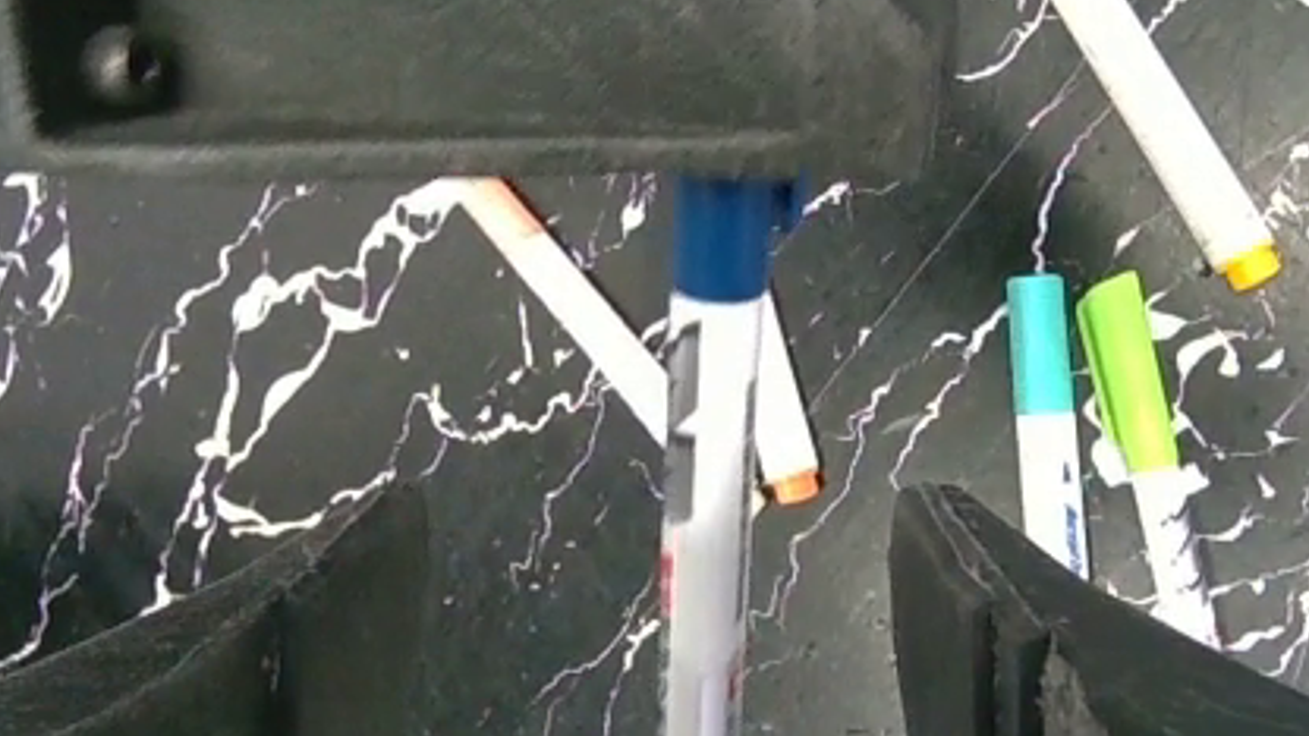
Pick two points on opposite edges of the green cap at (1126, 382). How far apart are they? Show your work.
Actual size ≈ 4.1 cm
Edges: (1104, 281), (1147, 471)
Size in the image = √((1147 - 1104)² + (471 - 281)²) = 195 px
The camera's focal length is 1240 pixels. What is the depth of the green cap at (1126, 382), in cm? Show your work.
Distance = focal length · actual size / size in the image = 1240 · 4.1 / 195 = 26.1 cm
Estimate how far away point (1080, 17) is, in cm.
26.5
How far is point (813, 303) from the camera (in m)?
0.298
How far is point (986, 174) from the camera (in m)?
0.280
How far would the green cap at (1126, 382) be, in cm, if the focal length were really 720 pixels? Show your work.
Distance = focal length · actual size / size in the image = 720 · 4.1 / 195 = 15.1 cm
